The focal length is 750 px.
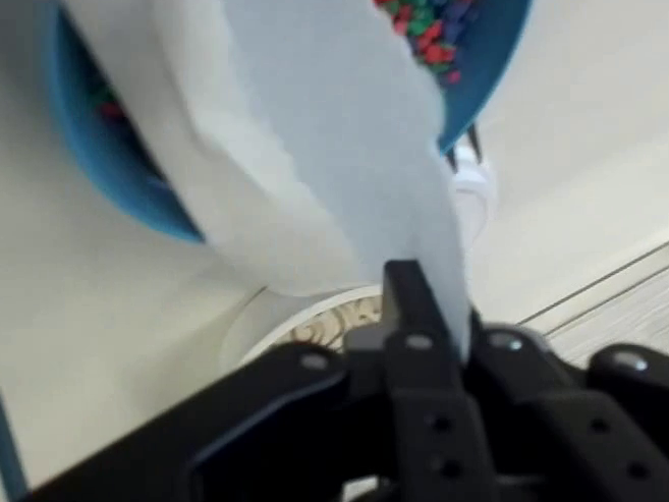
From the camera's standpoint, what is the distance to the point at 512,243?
1.692ft

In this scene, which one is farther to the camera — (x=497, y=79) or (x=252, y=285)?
(x=252, y=285)

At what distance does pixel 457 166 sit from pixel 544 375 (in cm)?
29.1

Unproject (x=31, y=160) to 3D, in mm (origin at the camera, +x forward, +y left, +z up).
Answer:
(310, 130, 39)

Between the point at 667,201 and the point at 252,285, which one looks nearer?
the point at 252,285

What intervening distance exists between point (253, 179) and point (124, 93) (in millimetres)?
60

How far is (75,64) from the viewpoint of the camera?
0.769 feet

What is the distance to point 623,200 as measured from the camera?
1.776 ft

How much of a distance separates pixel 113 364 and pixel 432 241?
0.298 m

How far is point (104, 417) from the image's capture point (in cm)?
44.1

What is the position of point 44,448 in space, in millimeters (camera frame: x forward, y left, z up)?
(434, 172, -117)

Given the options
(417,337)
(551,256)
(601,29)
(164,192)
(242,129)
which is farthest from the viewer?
(551,256)

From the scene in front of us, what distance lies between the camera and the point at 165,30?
227mm

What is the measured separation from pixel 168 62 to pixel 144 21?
16 mm

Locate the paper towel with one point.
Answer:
(328, 107)

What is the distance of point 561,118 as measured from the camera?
1.483 feet

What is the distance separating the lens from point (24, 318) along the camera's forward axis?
1.194 feet

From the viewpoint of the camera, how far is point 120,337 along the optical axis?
40.3 cm
